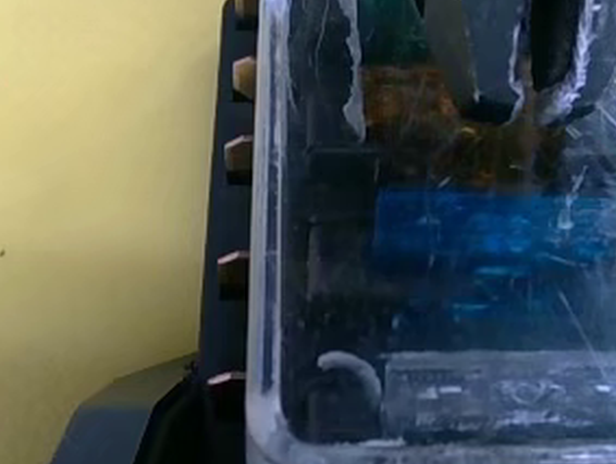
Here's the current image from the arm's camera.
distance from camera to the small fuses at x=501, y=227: 6.7 cm
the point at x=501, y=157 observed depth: 7.1 cm
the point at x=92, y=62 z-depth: 13.7 cm
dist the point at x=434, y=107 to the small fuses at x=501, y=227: 1.3 cm
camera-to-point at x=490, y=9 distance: 6.1 cm
